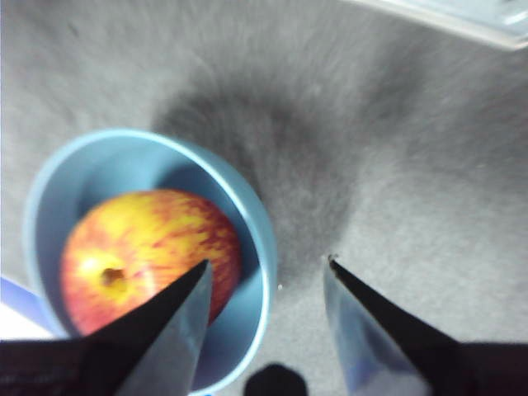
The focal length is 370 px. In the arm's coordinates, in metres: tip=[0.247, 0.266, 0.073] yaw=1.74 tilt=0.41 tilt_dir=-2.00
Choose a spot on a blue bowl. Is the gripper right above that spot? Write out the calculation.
Blue bowl: pixel (256, 217)
Going straight down, the gripper lands at: (275, 263)
Gap right in the image ≈ -0.012 m
Gap up in the image ≈ 0.014 m
Image right, in the arm's axes = (cos(yaw), sin(yaw)) = (cos(1.74), sin(1.74)) = (-0.168, 0.986)
Image up, in the arm's axes = (-sin(yaw), cos(yaw)) = (-0.986, -0.168)
Move = gap right × image right + gap up × image up = -0.012 × (-0.168, 0.986) + 0.014 × (-0.986, -0.168) = (-0.012, -0.014) m
Goal = tip + move = (0.247, 0.266) + (-0.012, -0.014) = (0.235, 0.252) m
Distance to move = √((-0.012)² + (-0.014)²) = 0.018 m
Lined up (within 0.02 m)? 0.018 < 0.02, so yes
